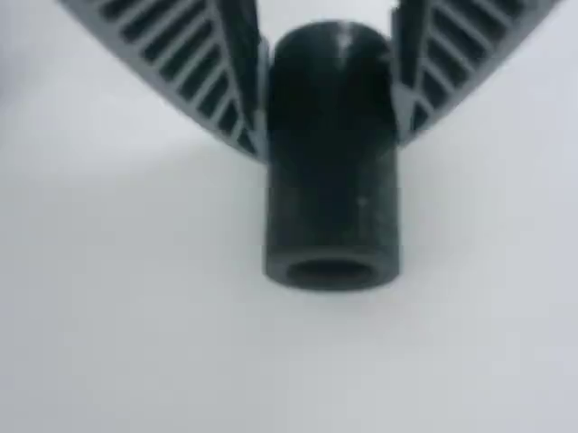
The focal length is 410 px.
**How long is the black cylindrical sleeve in actual size?
A) 12.1 cm
B) 6.0 cm
C) 24.4 cm
D) 49.4 cm**
B

**I'd like to know the width of the black cylindrical sleeve.
A) 5.3 cm
B) 2.7 cm**
B

